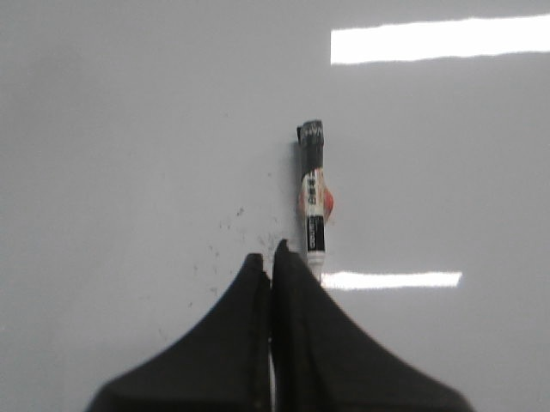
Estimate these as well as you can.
Euclidean distance the surface at 316,73 to the surface at 149,336 (cm) = 27.2
the surface at 531,318 distance from lens (cm) = 33.6
distance from camera to the surface at 79,277 (cm) = 35.4
